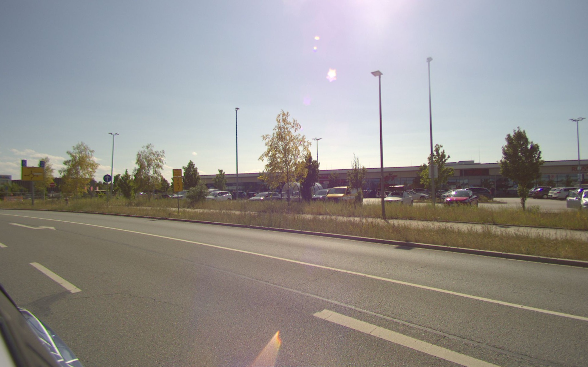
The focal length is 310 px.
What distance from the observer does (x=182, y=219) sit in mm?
16233

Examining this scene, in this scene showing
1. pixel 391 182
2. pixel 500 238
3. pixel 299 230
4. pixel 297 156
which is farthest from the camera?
pixel 391 182

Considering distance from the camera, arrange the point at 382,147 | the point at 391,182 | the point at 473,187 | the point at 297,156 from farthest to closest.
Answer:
the point at 391,182 → the point at 473,187 → the point at 297,156 → the point at 382,147

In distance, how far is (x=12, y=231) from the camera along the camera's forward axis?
11.4m

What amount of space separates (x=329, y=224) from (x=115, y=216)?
50.1 ft

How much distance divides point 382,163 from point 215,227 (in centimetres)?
861

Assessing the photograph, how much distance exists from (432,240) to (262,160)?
48.3 feet

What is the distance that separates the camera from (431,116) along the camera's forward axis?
21441mm

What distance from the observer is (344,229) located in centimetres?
1095

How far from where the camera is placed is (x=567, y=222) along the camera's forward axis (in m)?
11.0

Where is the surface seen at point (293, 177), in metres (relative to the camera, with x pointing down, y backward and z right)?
(-0.35, -21.84, 0.28)

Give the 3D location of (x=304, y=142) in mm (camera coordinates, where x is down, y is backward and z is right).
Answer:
(-2834, -22501, 1114)

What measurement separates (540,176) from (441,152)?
1826 centimetres

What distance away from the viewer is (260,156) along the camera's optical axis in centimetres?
2167

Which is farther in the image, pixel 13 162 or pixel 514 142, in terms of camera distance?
pixel 13 162

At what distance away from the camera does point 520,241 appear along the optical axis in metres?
8.24

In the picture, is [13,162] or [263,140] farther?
[13,162]

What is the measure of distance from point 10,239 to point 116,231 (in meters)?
2.95

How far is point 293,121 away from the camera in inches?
874

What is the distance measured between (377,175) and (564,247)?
2533 inches

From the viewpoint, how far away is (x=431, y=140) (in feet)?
69.9

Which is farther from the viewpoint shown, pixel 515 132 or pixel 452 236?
pixel 515 132

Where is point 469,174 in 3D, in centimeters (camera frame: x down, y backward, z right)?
(-157, -6372, 3743)
